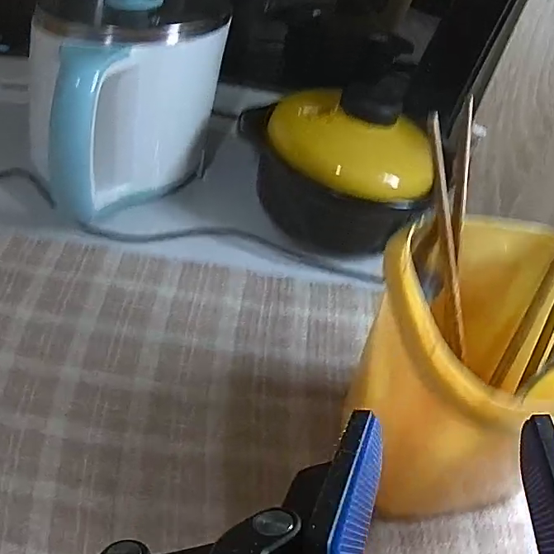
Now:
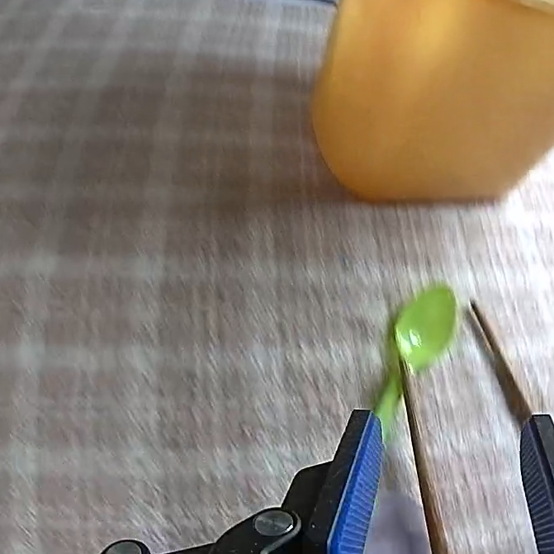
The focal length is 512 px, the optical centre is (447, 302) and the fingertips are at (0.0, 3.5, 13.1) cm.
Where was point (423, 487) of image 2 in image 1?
out of view
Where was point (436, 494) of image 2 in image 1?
out of view
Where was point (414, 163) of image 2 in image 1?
[435, 479]
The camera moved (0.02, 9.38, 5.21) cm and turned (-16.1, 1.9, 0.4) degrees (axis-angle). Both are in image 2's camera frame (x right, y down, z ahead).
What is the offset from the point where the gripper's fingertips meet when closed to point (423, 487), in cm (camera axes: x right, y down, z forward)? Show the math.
Match in image 1: out of view, so can't triangulate
Depth ~ 19.0 cm
Right of the camera ~ -0.9 cm
Down from the camera ~ 7.2 cm
Offset = (right, down, depth) - fingertips = (-0.9, 7.2, 19.0) - (0.0, 3.5, 13.1) = (-0.9, 3.7, 5.9) cm
Would closing now pinch that exact spot? no
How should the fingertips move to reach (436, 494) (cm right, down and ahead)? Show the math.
Match in image 1: out of view, so can't triangulate
Depth ~ 19.2 cm
Right of the camera ~ -0.4 cm
Down from the camera ~ 7.6 cm
Offset = (right, down, depth) - fingertips = (-0.4, 7.6, 19.2) - (0.0, 3.5, 13.1) = (-0.4, 4.1, 6.1) cm
Would closing now pinch that exact spot? no
